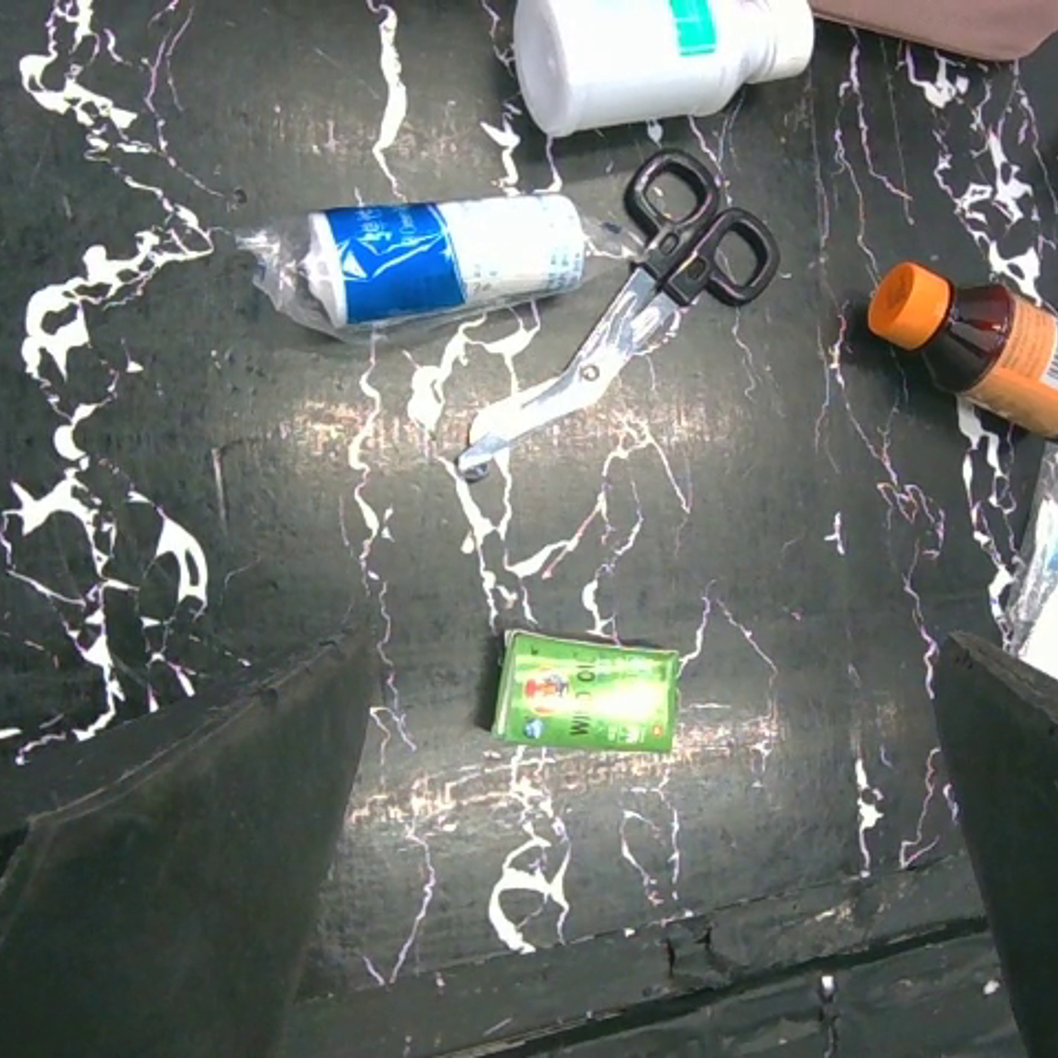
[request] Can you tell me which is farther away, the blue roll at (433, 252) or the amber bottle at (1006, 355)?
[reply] the amber bottle
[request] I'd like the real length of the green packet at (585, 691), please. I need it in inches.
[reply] 2.3 inches
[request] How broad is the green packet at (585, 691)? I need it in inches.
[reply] 1.4 inches
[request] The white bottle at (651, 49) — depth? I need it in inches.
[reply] 11.8 inches
